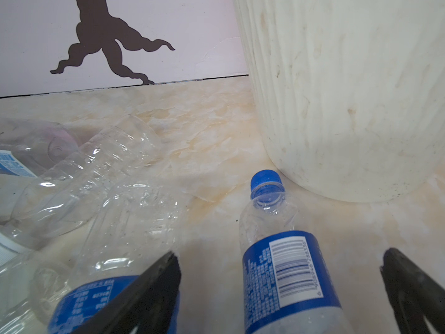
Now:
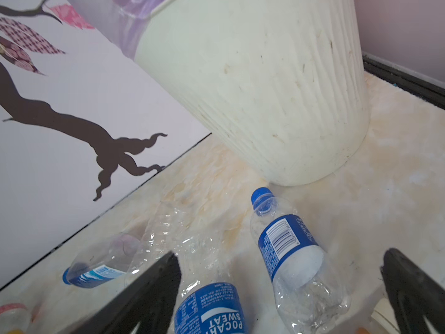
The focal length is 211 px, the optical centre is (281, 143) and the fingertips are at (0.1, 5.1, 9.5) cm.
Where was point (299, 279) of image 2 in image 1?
out of view
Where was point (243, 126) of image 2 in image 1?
[316, 71]
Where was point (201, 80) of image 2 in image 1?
out of view
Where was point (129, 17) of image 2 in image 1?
out of view
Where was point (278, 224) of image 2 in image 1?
[292, 241]
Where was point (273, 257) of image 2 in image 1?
[269, 294]
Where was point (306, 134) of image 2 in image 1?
[389, 136]
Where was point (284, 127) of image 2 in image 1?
[374, 106]
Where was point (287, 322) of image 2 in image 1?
out of view
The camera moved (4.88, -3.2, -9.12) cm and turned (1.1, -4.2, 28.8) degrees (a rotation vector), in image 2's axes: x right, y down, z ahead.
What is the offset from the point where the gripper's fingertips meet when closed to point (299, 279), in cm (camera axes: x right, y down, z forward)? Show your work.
Match in image 1: out of view, so can't triangulate
Depth by eye ≈ 19.4 cm
Right of the camera ≈ 1.7 cm
Down from the camera ≈ 11.7 cm
Offset = (right, down, depth) - fingertips = (1.7, 11.7, 19.4) - (0.1, 5.1, 9.5) = (1.6, 6.6, 9.9) cm
Is that point where the fingertips would close? no
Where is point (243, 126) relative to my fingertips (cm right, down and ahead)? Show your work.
Match in image 1: (316, 71)
Lens distortion: small
Without the rotation = (316, 71) rotated by (-1.1, 4.2, -28.8) degrees = (293, 63)
Disparity in y = 63 - 126 = -63 px
Pixels from centre = 63 - 143 = -80 px
Depth = (focal length * move down - pixels from centre * move ahead) / disparity = (211 * (-3.2) - (-80) * (-9.12)) / (-63) = (-675.2 - 729.6) / (-63) = -1404.8 / (-63) = 22.3 cm
Right of the camera ≈ -4.0 cm
Down from the camera ≈ -1.6 cm
Offset = (right, down, depth) - fingertips = (-4.0, -1.6, 22.3) - (0.1, 5.1, 9.5) = (-4.1, -6.7, 12.8) cm
Is that point where the fingertips would close? no
